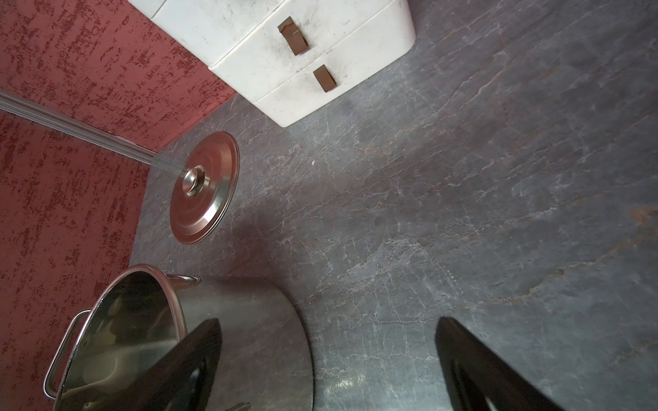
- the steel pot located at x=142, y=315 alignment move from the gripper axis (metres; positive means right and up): -0.260, -0.194
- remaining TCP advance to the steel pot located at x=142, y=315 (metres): 0.159
